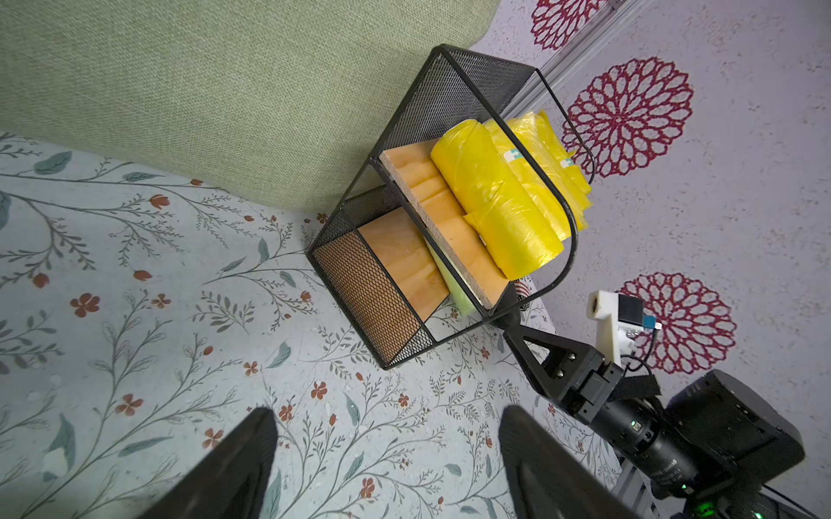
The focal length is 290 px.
The yellow roll at [503, 215] left of the gripper?
Answer:
no
To line the hand up with the green cushion at [249, 96], how far left or right, and how far up or down?
Answer:
4.2 in to the left, 3.6 in up
Going 20 in along the direction the fingers point: short of the yellow roll at [503, 215] still?
Answer:
no
